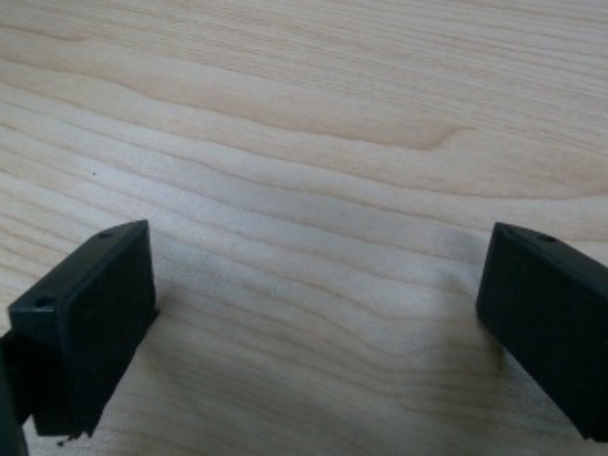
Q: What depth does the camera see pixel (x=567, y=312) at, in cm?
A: Around 6.9 centimeters.
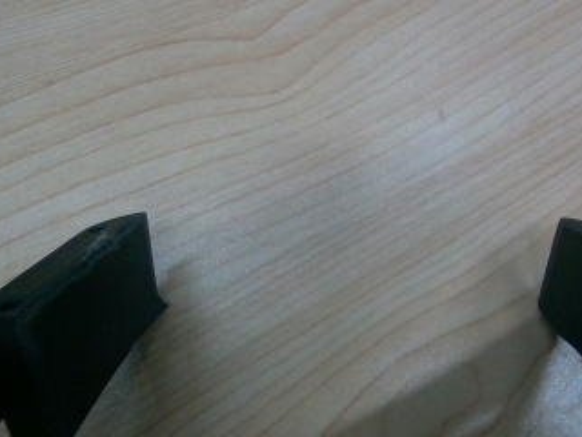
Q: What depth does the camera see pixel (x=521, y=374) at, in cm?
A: Around 8.7 centimeters.
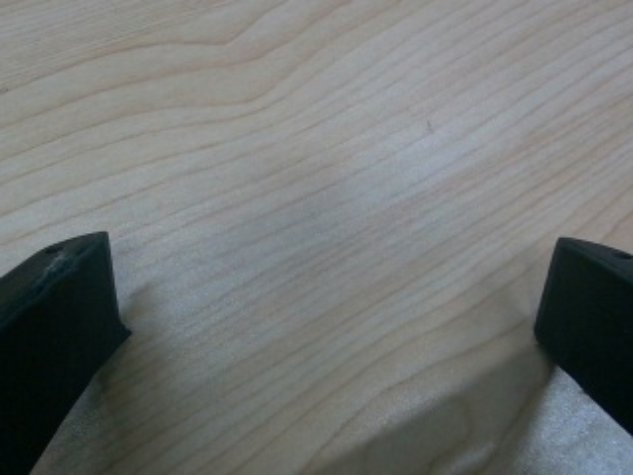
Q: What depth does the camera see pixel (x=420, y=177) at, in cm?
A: Around 11.5 centimeters.
